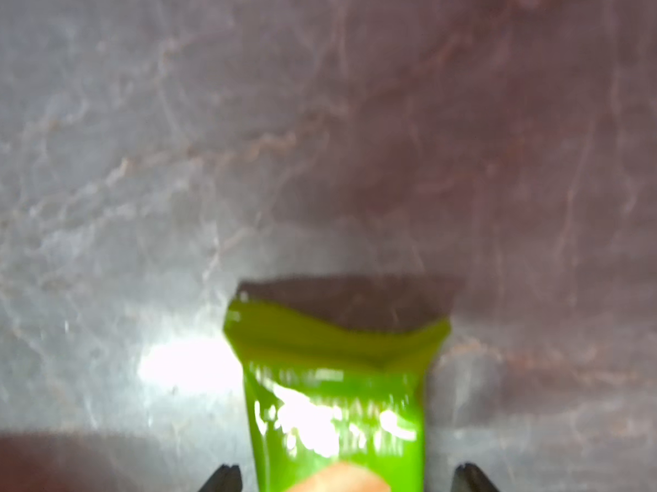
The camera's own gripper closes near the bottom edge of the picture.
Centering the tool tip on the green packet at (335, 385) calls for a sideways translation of 2 mm left.
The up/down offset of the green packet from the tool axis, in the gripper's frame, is 31 mm up.
